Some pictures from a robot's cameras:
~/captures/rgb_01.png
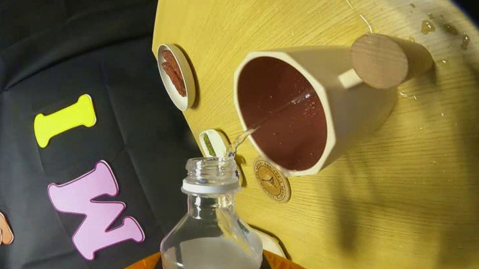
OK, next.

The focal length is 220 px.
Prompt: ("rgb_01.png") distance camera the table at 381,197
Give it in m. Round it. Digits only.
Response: 0.19

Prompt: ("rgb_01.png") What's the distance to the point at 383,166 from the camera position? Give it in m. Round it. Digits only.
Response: 0.18

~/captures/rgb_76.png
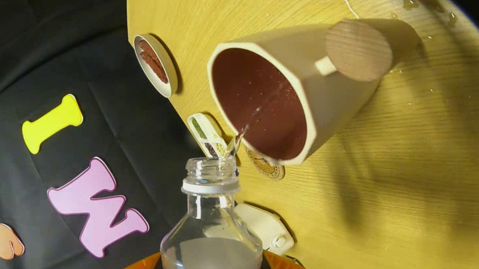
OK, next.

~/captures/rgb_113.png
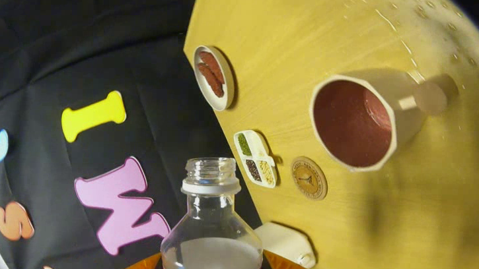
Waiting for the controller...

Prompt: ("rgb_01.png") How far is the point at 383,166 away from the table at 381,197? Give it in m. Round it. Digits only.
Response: 0.04

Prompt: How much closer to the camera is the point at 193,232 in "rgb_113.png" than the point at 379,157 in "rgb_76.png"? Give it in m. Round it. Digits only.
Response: 0.09

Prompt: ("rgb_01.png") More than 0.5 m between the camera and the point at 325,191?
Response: No.

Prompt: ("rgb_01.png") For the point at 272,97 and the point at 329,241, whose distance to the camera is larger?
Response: point at 329,241

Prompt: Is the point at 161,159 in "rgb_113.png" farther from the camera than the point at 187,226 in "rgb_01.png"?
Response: Yes.

